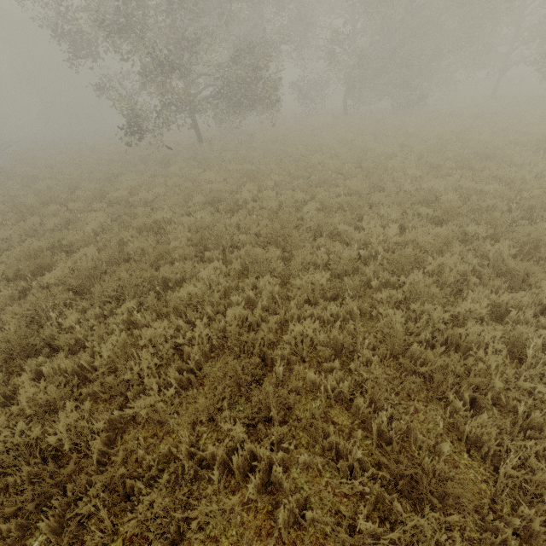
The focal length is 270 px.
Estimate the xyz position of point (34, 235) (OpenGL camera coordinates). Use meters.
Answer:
(-7.47, 1.19, -8.55)

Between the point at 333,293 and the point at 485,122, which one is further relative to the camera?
the point at 485,122

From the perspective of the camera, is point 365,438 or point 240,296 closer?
point 365,438

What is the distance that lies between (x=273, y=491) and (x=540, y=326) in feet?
13.4

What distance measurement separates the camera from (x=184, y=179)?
1280 cm

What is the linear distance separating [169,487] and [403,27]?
26264mm

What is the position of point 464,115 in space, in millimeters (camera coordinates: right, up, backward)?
(13099, 10766, -18672)

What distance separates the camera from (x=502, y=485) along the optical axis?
2.42 m

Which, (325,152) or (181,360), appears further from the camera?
(325,152)

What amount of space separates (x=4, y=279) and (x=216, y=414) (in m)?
6.54

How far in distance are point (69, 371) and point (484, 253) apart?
770 centimetres

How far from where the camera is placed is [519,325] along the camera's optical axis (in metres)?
3.68

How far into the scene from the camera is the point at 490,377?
3.34 metres

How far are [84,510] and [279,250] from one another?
509cm

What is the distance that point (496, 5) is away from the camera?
55.0 ft

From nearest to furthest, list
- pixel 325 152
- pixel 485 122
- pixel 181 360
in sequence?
pixel 181 360, pixel 325 152, pixel 485 122

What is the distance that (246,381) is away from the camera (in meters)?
3.50

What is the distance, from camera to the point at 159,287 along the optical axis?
18.8ft

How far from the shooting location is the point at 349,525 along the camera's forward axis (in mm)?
2514

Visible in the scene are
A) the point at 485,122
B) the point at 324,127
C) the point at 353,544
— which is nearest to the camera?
the point at 353,544

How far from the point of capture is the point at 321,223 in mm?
6832
